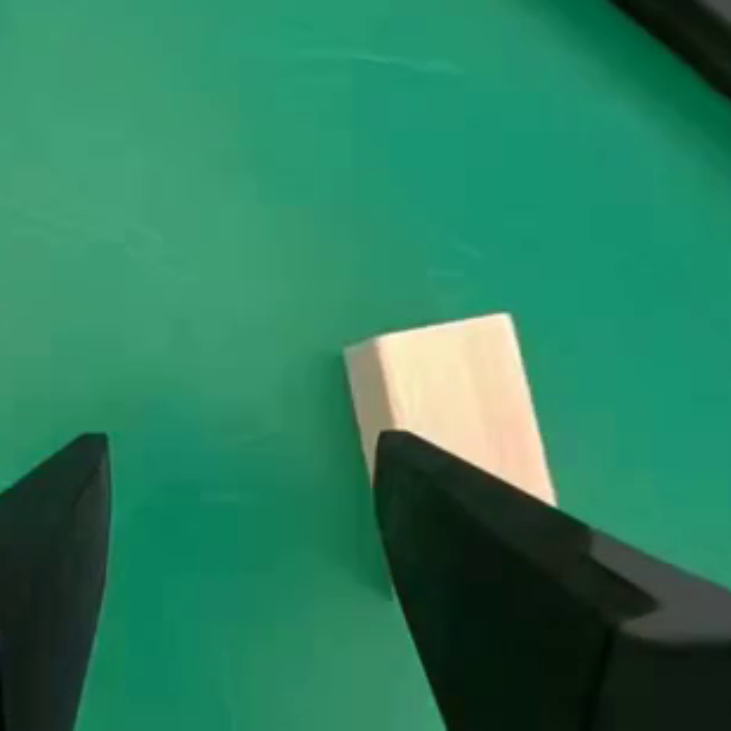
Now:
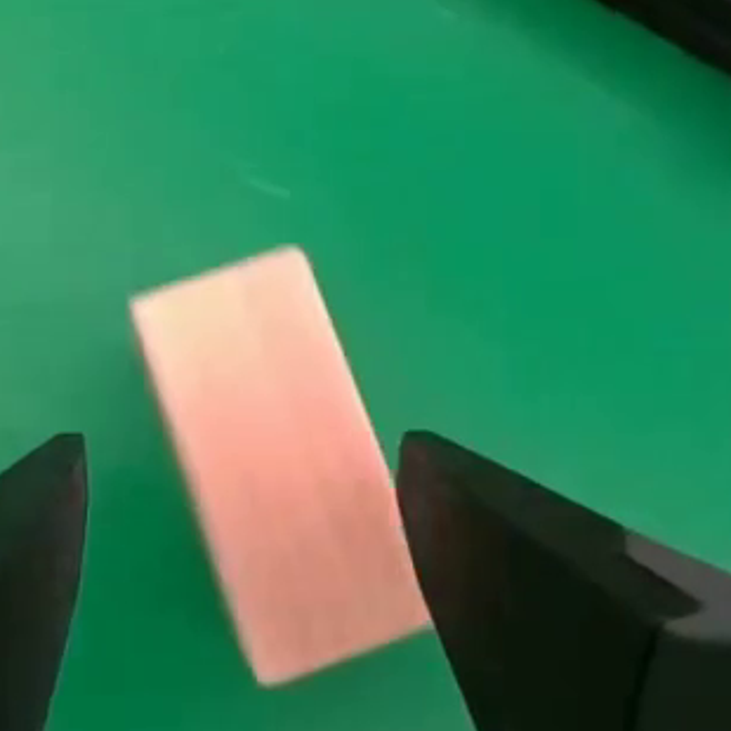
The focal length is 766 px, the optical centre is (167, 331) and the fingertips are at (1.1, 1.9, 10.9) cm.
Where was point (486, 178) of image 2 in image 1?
[655, 268]
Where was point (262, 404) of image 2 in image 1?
[464, 427]
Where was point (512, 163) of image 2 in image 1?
[676, 257]
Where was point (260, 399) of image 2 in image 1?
[463, 423]
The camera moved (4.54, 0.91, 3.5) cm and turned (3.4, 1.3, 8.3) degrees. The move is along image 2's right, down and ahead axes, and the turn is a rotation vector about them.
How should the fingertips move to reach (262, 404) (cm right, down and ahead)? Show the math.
In image 1: (464, 427)
Lens distortion: small
Without the rotation = (464, 427) rotated by (-3.4, -1.3, -8.3) degrees = (460, 430)
Parallax in x = 460 - 262 = 198 px
Pixels from centre = 460 - 167 = 293 px
Depth = (focal length * move right - pixels from centre * move ahead) / parallax = (766 * 4.54 - 293 * 3.5) / 198 = (3477.64 - 1025.5) / 198 = 2452.14 / 198 = 12.4 cm
Right of the camera = (x - centre x) * depth / focal length = (262 - 167) * 12.4 / 766 = 1.5 cm
Down from the camera = (y - centre y) * depth / focal length = (404 - 331) * 12.4 / 766 = 1.2 cm
Offset = (right, down, depth) - fingertips = (1.5, 1.2, 12.4) - (1.1, 1.9, 10.9) = (0.4, -0.7, 1.5) cm
Between the fingers? no
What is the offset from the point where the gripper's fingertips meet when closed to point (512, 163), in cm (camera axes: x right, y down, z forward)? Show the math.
In image 1: (676, 257)
Lens distortion: small
Without the rotation = (676, 257) rotated by (-3.4, -1.3, -8.3) degrees = (636, 233)
Parallax in x = 636 - 512 = 124 px
Pixels from centre = 636 - 167 = 469 px
Depth = (focal length * move right - pixels from centre * move ahead) / parallax = (766 * 4.54 - 469 * 3.5) / 124 = (3477.64 - 1641.5) / 124 = 1836.14 / 124 = 14.8 cm
Right of the camera = (x - centre x) * depth / focal length = (512 - 167) * 14.8 / 766 = 6.7 cm
Down from the camera = (y - centre y) * depth / focal length = (163 - 331) * 14.8 / 766 = -3.2 cm
Offset = (right, down, depth) - fingertips = (6.7, -3.2, 14.8) - (1.1, 1.9, 10.9) = (5.6, -5.1, 3.9) cm
Between the fingers? no
